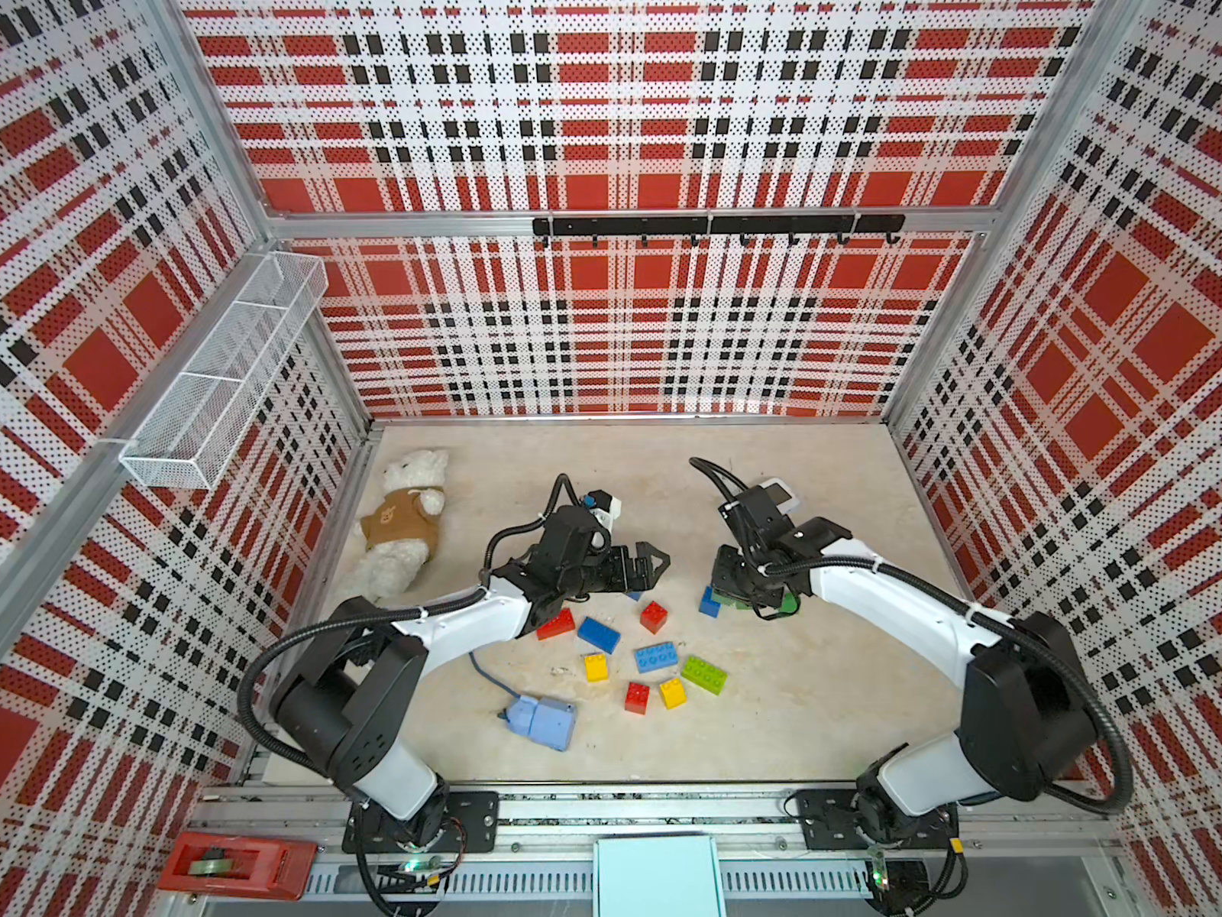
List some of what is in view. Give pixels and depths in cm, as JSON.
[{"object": "yellow square lego brick", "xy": [596, 666], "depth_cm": 87.2}, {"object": "white wire mesh basket", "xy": [185, 442], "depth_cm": 69.4}, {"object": "red square lego brick", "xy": [638, 697], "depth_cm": 82.4}, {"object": "yellow small lego brick", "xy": [672, 691], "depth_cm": 85.2}, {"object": "black hook rail", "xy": [842, 227], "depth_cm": 90.9}, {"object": "red small lego brick", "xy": [653, 616], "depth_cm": 90.5}]
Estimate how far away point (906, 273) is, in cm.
100.3
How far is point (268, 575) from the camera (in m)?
0.938
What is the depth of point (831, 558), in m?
0.584
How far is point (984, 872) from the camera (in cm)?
71.6
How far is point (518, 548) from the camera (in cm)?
71.7
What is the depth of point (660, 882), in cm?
67.3
